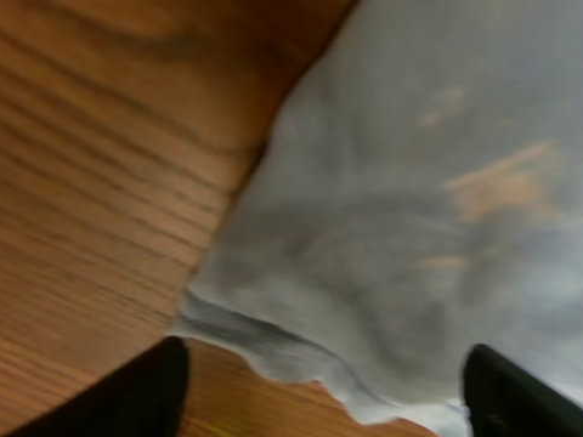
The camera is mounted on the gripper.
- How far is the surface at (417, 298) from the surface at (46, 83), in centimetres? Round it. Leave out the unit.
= 11
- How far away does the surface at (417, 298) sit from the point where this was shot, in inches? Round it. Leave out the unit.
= 4
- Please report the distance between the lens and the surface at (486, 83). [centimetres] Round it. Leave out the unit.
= 8
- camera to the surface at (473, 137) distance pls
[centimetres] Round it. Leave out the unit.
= 9
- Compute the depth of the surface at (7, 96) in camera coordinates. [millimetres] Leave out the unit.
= 98
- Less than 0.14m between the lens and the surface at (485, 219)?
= yes
